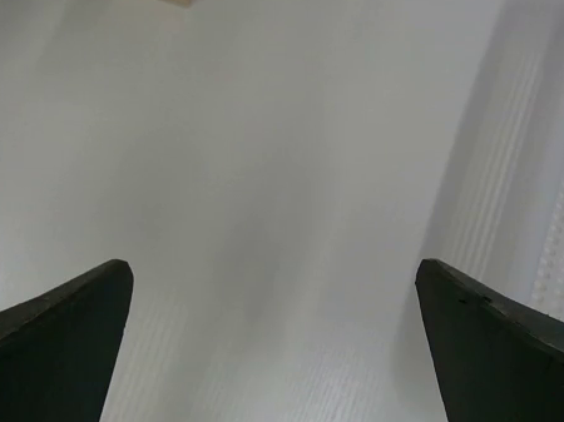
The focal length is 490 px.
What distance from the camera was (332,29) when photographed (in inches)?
15.83

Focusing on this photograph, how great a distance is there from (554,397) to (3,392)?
0.09 metres

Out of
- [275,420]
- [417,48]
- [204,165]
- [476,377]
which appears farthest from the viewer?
[417,48]

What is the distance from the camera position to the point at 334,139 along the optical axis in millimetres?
380

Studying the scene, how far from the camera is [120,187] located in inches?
14.09

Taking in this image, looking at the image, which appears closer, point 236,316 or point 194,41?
point 236,316

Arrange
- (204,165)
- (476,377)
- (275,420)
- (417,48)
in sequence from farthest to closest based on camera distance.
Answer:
(417,48), (204,165), (275,420), (476,377)

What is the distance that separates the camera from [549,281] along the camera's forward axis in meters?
0.37

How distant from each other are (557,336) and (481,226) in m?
0.30

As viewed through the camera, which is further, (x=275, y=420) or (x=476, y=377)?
(x=275, y=420)

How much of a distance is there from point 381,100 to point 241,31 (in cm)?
12.6

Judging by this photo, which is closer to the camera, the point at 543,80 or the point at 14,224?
the point at 14,224

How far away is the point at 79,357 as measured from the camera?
0.369 ft

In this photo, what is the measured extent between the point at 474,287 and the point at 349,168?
0.26 m

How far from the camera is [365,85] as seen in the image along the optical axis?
393mm

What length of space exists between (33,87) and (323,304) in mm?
272

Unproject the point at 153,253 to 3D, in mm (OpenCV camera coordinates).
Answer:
(-91, 30, 350)

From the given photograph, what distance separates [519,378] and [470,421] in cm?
2.8

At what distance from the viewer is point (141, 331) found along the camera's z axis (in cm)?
33.8

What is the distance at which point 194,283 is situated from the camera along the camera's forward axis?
348 millimetres

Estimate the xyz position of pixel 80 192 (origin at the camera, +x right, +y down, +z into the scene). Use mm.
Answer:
(-146, -14, 355)

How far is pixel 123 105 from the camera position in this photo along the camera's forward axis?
1.220 feet

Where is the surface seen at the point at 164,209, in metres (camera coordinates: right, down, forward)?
(-0.085, -0.001, 0.357)
